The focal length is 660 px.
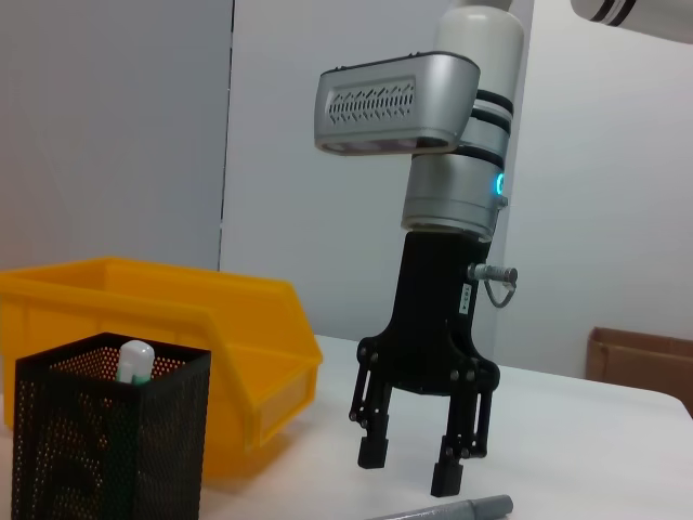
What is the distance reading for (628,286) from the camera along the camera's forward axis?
2580mm

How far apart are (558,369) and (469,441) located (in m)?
2.460

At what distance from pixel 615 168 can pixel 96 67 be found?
223.1cm

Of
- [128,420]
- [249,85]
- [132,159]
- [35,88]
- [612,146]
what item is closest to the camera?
[128,420]

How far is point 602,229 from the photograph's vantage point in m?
2.526

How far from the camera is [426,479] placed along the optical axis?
483mm

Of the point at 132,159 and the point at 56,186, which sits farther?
the point at 132,159

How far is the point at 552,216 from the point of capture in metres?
2.526

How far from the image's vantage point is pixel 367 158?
0.912 m

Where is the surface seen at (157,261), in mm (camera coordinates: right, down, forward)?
(-216, -2, 787)

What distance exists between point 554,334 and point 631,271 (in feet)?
1.233

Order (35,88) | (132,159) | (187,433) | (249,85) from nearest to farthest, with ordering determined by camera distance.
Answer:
(187,433), (35,88), (132,159), (249,85)

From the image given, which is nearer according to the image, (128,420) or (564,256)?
(128,420)

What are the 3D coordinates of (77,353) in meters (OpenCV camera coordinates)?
(-0.145, 0.050, 0.368)

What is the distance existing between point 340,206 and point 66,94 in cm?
40.7

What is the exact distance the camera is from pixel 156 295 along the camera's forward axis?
0.584 metres

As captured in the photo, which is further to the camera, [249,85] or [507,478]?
[249,85]

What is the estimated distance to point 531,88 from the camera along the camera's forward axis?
8.121 ft

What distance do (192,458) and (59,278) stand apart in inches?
9.60

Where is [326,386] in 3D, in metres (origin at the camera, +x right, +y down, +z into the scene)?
(-0.013, 0.125, 0.671)

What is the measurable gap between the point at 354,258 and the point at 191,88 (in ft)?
1.031

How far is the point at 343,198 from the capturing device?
0.922 m

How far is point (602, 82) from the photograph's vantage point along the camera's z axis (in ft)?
8.023
